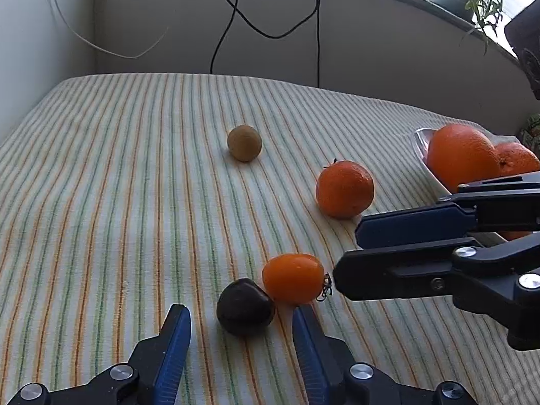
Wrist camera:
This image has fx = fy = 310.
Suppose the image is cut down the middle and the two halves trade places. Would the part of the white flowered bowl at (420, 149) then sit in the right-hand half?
No
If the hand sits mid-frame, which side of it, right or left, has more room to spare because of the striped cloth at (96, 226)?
Right
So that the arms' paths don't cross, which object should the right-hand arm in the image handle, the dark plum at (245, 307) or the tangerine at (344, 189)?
The tangerine
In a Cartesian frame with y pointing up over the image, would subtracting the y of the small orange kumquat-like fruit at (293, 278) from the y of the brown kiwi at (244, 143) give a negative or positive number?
Positive
